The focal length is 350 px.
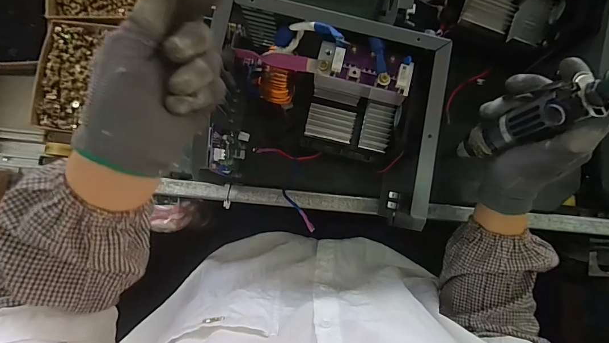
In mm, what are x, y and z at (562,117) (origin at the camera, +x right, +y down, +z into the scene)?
(208, -43, 270)

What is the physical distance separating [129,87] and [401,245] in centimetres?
50.3

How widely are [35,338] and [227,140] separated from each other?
230 millimetres

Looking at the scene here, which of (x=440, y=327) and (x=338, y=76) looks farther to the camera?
(x=338, y=76)

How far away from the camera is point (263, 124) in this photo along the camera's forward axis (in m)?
0.47

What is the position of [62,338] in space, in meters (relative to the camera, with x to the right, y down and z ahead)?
(-0.190, 0.131, 0.297)

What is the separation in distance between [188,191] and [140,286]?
0.680 feet

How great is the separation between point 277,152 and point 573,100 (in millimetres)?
323

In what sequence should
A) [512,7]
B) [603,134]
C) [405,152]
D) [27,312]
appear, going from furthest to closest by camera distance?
[512,7] > [405,152] > [27,312] > [603,134]

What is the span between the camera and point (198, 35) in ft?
0.86

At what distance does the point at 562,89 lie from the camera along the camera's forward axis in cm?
27.0

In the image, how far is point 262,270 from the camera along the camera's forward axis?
0.46m

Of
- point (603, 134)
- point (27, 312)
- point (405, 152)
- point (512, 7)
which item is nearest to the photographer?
point (603, 134)

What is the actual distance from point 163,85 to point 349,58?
0.18 meters

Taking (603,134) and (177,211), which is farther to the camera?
(177,211)

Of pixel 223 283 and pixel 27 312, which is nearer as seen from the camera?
pixel 27 312

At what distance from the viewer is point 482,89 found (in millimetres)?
468

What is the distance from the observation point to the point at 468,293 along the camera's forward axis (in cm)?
38.3

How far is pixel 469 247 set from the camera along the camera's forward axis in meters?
0.37

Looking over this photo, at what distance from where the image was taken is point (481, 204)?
14.65 inches

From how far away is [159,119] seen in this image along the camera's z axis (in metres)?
0.26

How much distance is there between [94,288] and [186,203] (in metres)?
0.21

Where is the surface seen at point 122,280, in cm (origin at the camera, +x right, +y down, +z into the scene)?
(-15.5, 9.3, 31.8)
